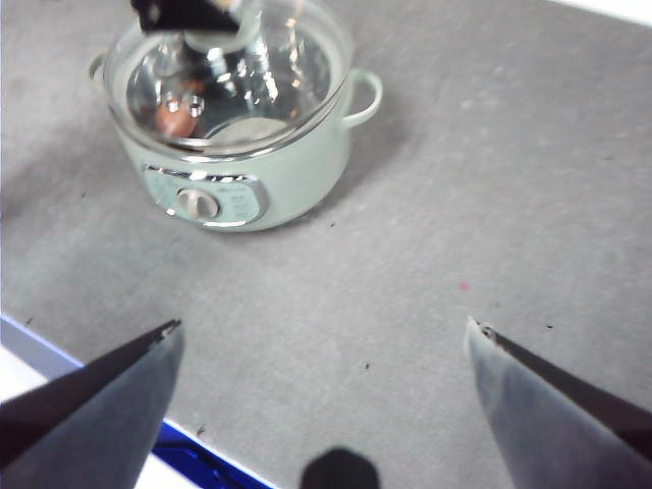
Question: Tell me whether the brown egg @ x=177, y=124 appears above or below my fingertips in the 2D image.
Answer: The brown egg @ x=177, y=124 appears above the fingertips in the 2D image.

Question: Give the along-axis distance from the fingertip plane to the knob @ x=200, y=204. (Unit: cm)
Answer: 31.2 cm from the fingertips.

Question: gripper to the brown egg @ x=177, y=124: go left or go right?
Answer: The brown egg @ x=177, y=124? left.

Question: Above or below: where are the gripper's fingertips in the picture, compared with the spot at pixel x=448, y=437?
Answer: In the picture, the gripper's fingertips are above the spot at pixel x=448, y=437.

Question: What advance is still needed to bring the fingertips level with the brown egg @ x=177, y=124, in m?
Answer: Still 0.399 m.

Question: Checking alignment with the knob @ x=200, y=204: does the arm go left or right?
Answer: Left, I think.

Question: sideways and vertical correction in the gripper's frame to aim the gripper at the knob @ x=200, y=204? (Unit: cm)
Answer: You'd move 12.9 cm to the left and 5.3 cm down.

